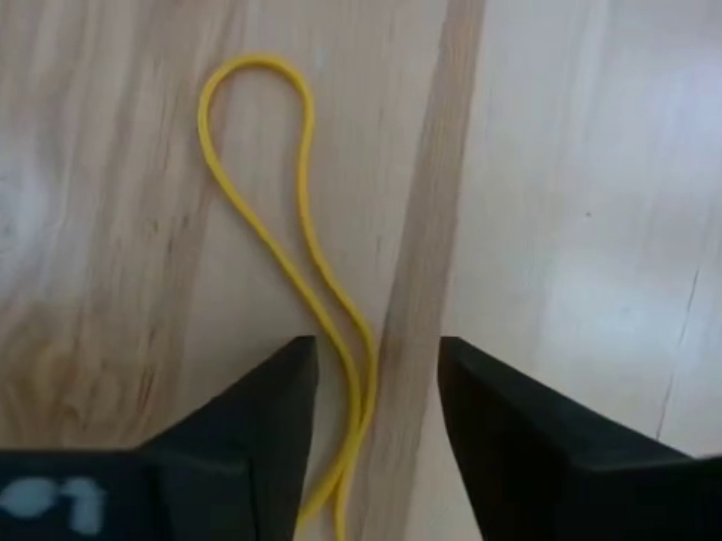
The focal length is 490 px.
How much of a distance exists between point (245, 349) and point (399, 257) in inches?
1.60

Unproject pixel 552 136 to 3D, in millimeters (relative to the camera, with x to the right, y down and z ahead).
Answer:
(48, -34, 125)

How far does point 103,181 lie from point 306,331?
0.052 m

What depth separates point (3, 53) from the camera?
8.7 centimetres

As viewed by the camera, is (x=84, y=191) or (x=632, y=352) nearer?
(x=84, y=191)

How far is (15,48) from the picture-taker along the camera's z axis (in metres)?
0.087

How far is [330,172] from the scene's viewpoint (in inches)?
4.24

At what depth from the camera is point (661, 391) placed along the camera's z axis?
0.468ft

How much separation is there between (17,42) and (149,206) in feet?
0.124

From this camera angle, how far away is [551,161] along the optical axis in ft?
0.410

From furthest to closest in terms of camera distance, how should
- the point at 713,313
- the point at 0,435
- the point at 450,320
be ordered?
the point at 713,313 > the point at 450,320 > the point at 0,435

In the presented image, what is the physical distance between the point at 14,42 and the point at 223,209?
4.9 centimetres

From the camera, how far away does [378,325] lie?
114 millimetres

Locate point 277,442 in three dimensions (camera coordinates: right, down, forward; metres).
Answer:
(-0.012, 0.024, 0.068)

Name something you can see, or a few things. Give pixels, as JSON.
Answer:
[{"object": "yellow band", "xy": [286, 257]}]

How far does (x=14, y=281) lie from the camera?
0.090 metres

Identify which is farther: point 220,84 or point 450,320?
point 450,320

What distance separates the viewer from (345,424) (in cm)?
11.3
